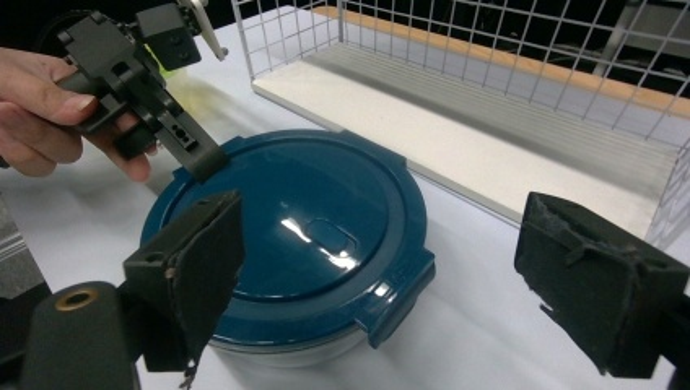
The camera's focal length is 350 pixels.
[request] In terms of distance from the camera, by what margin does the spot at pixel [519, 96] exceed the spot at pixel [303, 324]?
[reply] 22.1 centimetres
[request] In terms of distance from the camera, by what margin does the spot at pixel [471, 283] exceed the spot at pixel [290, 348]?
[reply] 8.8 centimetres
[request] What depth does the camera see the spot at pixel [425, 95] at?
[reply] 37.3 centimetres
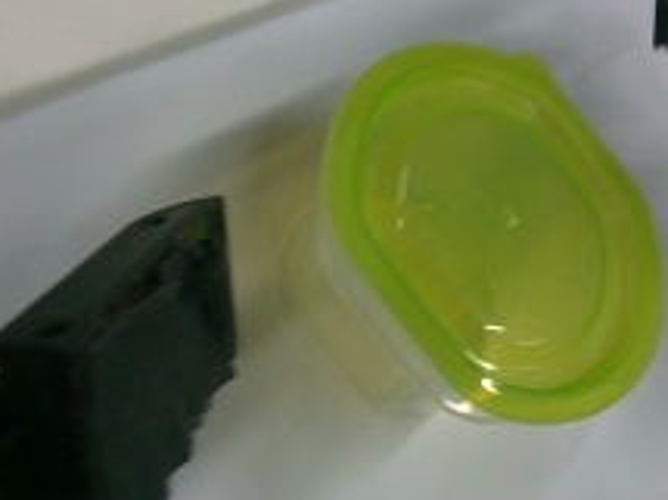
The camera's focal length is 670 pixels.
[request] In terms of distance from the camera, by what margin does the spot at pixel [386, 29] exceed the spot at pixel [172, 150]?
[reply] 6.3 centimetres
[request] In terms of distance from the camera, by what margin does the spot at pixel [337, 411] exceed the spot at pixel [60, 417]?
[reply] 11.6 centimetres
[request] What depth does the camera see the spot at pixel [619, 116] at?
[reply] 31.7 centimetres
